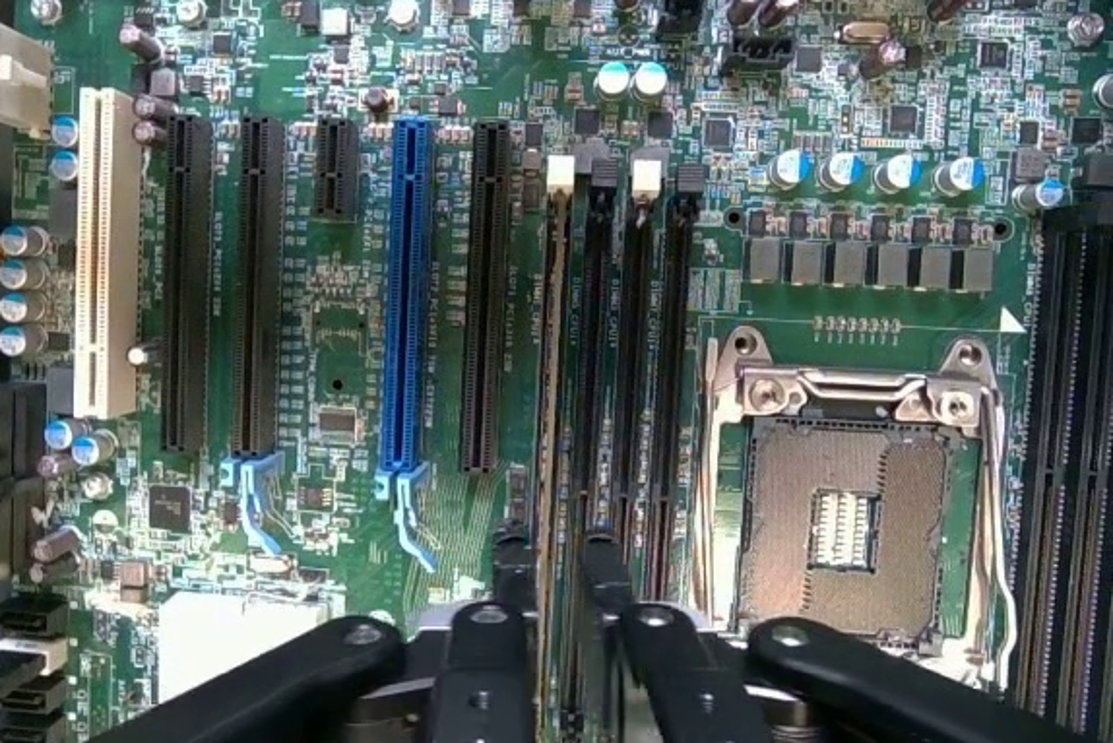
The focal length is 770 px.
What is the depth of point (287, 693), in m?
0.089
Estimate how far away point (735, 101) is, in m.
0.196
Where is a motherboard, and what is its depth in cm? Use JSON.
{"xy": [429, 264], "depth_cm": 20.4}
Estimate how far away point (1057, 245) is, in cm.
18.7
